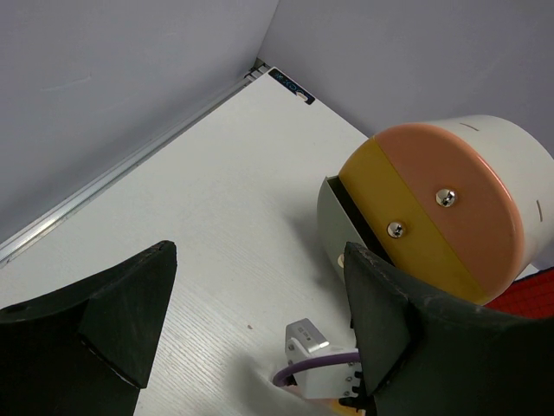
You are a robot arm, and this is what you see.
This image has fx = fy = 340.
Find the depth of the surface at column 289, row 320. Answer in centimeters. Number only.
44

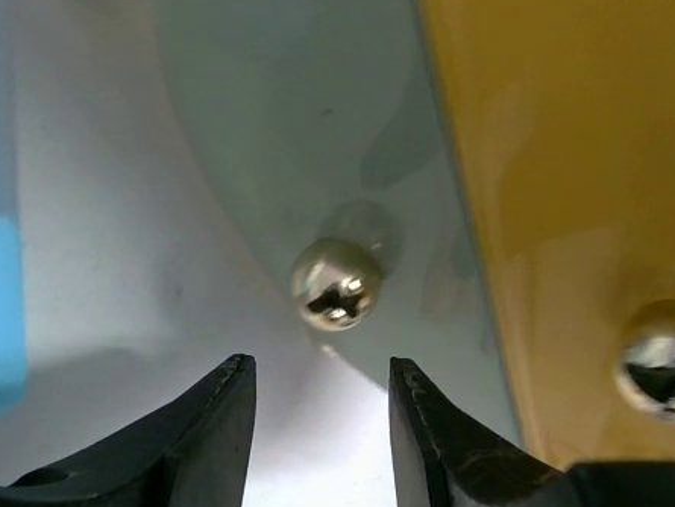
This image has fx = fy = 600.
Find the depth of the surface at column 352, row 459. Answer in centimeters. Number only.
30

